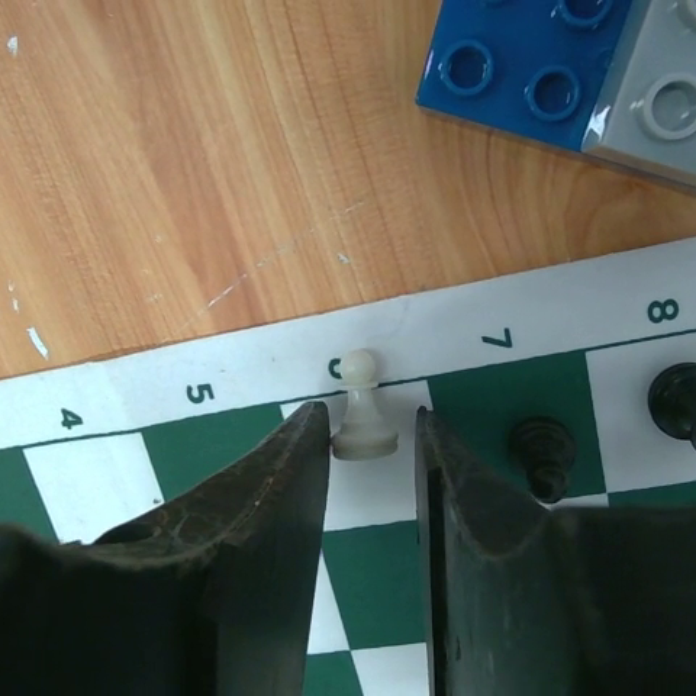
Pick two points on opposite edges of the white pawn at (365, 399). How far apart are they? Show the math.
Physical span: about 2.5 cm
Endpoints: (365, 351), (365, 458)
Apparent span = 458 - 351 = 107 px
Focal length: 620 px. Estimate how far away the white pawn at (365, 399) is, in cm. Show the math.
Depth = focal length * physical span / apparent span = 620 * 2.5 / 107 = 14.5 cm
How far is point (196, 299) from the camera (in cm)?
15.1
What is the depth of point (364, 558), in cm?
16.3
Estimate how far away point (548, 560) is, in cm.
3.3
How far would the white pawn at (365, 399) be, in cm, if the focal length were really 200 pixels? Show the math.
Depth = focal length * physical span / apparent span = 200 * 2.5 / 107 = 4.7 cm
